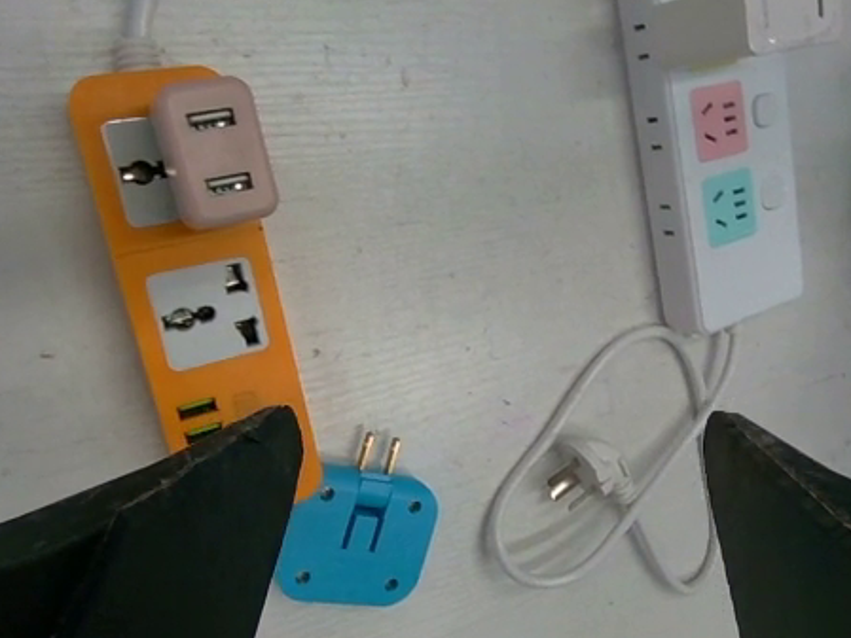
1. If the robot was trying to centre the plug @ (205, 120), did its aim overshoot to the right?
yes
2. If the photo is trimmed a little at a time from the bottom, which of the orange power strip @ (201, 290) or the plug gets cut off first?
the orange power strip
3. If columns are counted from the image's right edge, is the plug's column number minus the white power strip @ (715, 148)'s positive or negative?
positive
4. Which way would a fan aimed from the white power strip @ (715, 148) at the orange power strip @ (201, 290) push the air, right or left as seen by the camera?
left
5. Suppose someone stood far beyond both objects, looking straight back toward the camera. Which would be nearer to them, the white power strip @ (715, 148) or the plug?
the white power strip
